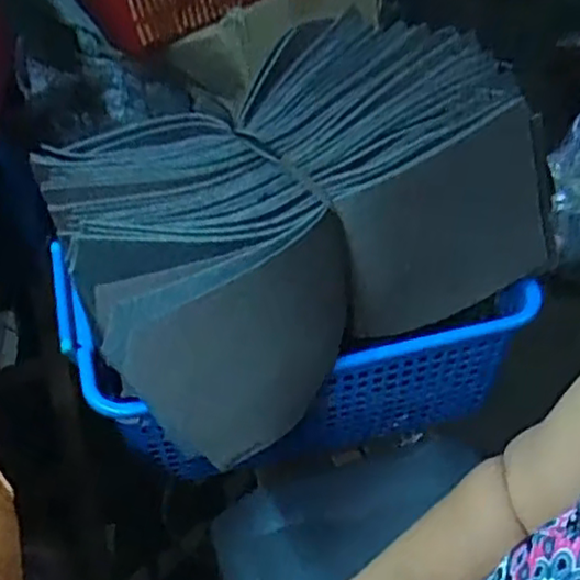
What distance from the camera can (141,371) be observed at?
0.60 m

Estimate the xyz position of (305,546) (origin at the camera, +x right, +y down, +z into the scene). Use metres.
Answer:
(0.016, 0.256, 0.721)

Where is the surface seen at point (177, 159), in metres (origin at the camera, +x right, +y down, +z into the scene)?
(-0.107, -0.116, 0.744)

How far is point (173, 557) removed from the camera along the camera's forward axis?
3.819ft

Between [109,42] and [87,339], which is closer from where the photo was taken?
[87,339]

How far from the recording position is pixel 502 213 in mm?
737

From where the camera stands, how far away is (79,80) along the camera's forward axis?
165.2 centimetres

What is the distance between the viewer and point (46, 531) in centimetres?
107.8

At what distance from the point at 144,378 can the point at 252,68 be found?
119.1 cm

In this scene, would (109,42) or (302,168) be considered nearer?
(302,168)

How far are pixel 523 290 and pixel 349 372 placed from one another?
0.578 feet

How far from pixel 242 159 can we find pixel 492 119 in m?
0.22

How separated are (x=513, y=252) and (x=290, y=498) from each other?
0.33 metres

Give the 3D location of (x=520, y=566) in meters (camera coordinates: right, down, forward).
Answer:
(0.090, 0.108, 0.284)

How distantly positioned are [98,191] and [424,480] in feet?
1.38

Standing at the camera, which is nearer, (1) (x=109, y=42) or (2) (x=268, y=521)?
(2) (x=268, y=521)

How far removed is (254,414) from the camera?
623 millimetres

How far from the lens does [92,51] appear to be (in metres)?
1.76

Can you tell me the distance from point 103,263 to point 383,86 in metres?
0.34

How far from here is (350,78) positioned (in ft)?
2.59

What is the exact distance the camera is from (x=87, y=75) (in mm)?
1678
